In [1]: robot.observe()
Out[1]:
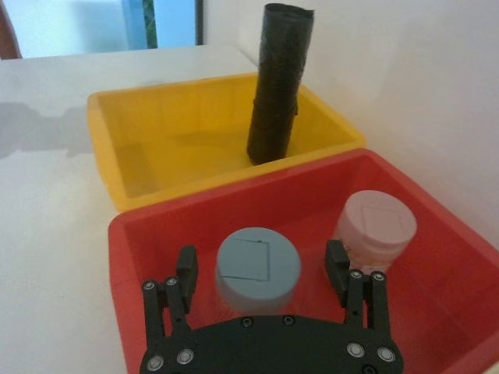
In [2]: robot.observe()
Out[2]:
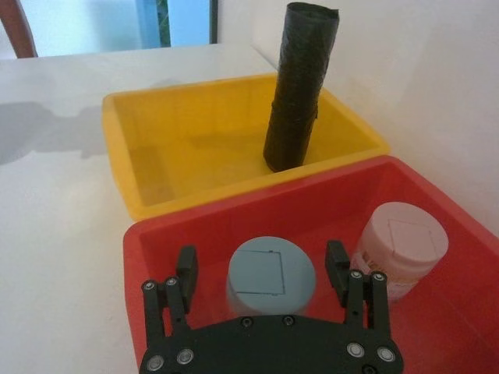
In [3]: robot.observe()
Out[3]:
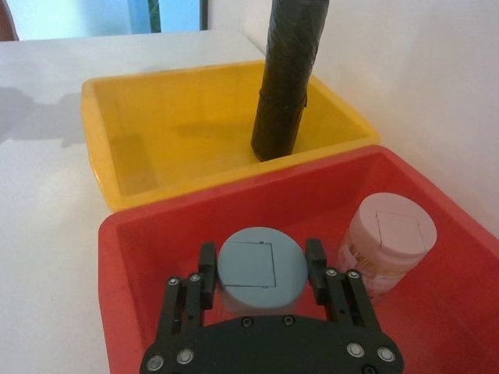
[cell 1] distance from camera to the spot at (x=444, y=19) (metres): 0.262
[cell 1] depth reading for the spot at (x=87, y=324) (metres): 0.224
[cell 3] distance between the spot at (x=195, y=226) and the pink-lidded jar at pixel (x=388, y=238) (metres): 0.128
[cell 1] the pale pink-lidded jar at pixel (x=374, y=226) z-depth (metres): 0.203
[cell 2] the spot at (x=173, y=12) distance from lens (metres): 1.267
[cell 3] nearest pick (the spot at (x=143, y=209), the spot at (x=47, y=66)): spot at (x=143, y=209)
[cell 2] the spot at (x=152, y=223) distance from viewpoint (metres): 0.204
